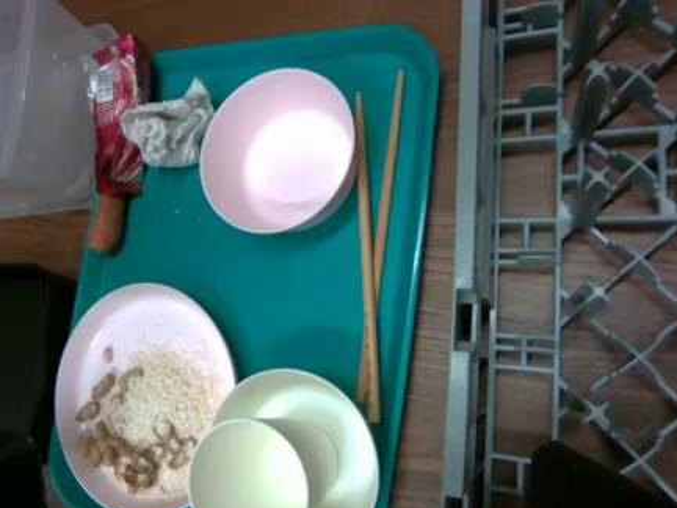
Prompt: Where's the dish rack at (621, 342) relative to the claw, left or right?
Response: Right

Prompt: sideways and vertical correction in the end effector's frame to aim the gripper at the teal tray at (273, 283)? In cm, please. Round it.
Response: 1 centimeter left, then 9 centimeters down

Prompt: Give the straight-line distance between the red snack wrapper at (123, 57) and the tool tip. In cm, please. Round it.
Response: 44 centimeters

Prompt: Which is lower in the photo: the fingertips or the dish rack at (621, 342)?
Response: The fingertips

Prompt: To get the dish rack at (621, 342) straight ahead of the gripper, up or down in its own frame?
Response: Down

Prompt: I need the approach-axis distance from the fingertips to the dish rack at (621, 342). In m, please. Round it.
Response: 0.17 meters

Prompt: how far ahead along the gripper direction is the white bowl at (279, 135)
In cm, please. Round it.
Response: 33 centimeters

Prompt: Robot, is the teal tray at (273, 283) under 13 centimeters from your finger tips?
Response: No

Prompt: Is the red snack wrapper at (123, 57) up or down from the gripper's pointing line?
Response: Up

